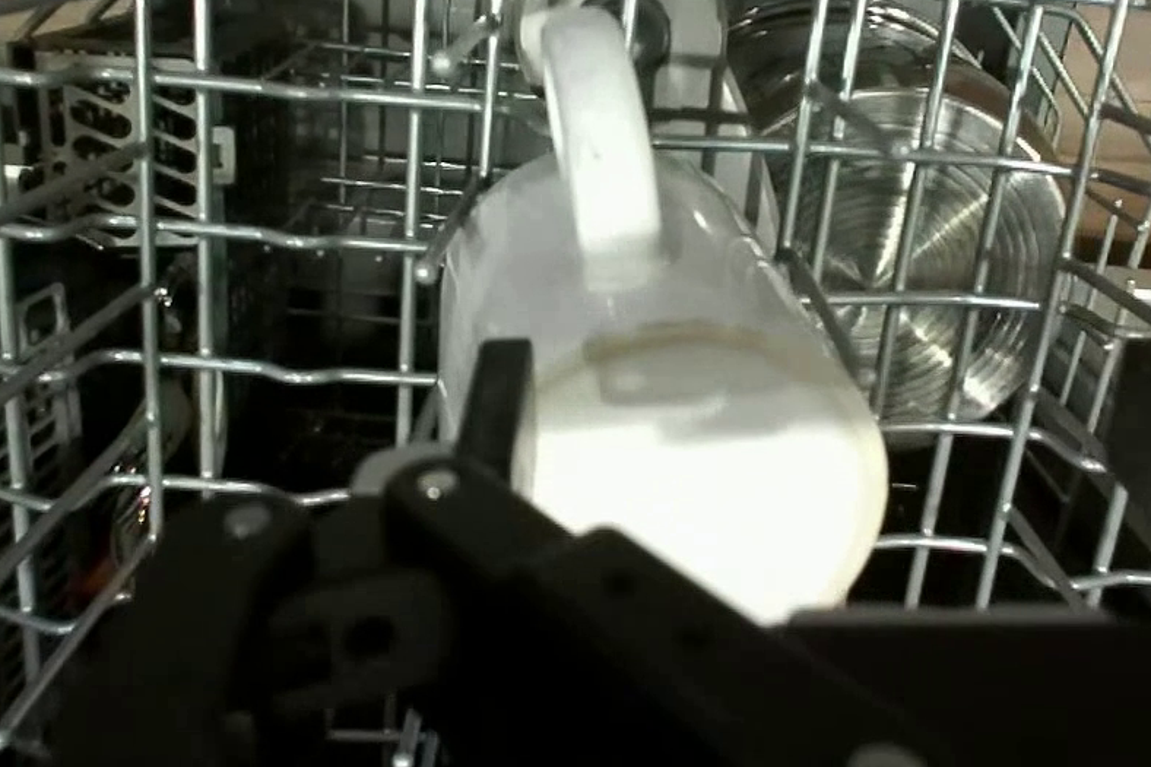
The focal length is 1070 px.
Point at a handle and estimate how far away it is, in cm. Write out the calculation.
Location: (595, 98)
Opposite edges: (557, 155), (647, 137)
Size in pixels = √((647 - 557)² + (155 - 137)²) = 92 px
Physical size ≈ 1.5 cm
Distance = focal length · physical size / size in pixels = 1070 · 1.5 / 92 = 17.4 cm
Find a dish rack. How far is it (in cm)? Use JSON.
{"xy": [393, 91], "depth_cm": 29.6}
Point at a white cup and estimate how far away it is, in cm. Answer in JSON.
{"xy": [698, 434], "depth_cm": 16.5}
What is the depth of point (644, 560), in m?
0.095
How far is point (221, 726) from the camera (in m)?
0.082
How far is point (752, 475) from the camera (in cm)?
16.7
